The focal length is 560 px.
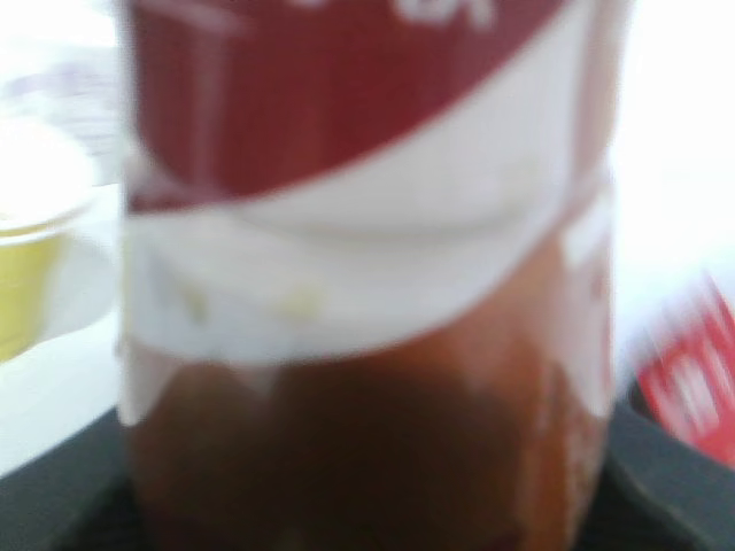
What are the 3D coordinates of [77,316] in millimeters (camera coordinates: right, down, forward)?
(-136, 29, 263)

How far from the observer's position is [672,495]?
6.4 cm

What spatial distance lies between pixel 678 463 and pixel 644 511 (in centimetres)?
1.1

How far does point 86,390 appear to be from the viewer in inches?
9.24

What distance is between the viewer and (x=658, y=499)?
0.063 m

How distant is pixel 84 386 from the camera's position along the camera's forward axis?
0.236 m

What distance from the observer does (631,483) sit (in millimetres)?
67

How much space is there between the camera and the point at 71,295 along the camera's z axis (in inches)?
10.67

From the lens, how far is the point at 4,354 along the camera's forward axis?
0.233 meters

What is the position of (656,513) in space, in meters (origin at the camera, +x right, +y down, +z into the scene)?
(0.031, 0.028, 0.062)

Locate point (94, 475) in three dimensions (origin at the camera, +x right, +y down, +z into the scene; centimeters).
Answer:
(-3.4, 2.7, 6.9)

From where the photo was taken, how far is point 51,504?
6.4 cm

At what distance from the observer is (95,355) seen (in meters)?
0.249
